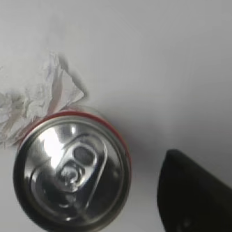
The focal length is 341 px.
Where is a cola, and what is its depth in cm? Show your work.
Pixel: (73, 173)
Edge pixels: (14, 162), (130, 185)
Size in the image = √((130 - 14)² + (185 - 162)²) = 118 px
Real size ≈ 5.4 cm
Depth = focal length × real size / size in the image = 341 × 5.4 / 118 = 15.6 cm
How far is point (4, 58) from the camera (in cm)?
29.9
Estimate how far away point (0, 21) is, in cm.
29.9
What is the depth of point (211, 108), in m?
0.287
